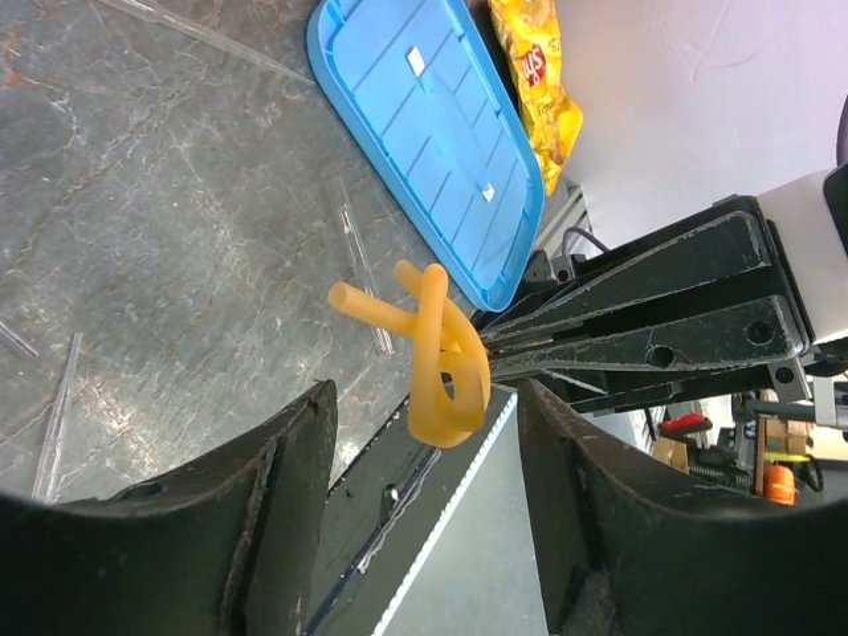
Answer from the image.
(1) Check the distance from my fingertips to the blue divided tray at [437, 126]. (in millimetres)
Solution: 407 mm
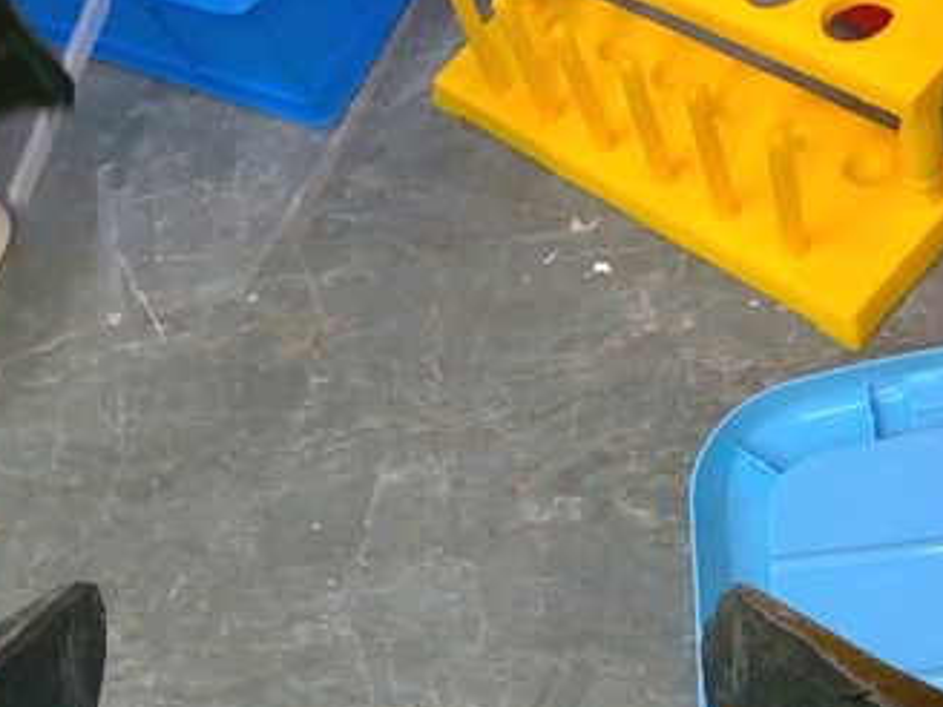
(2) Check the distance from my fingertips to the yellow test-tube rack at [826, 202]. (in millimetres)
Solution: 328 mm
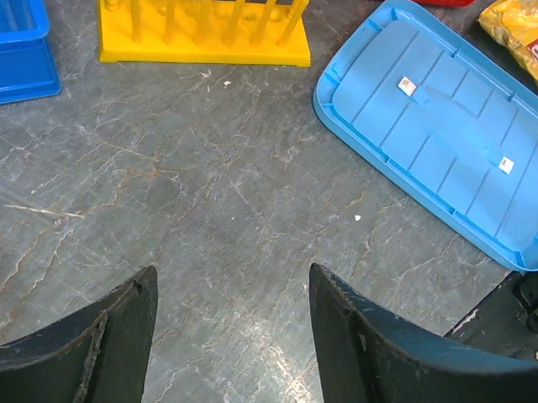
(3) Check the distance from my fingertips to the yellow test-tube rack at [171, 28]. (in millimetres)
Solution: 342 mm
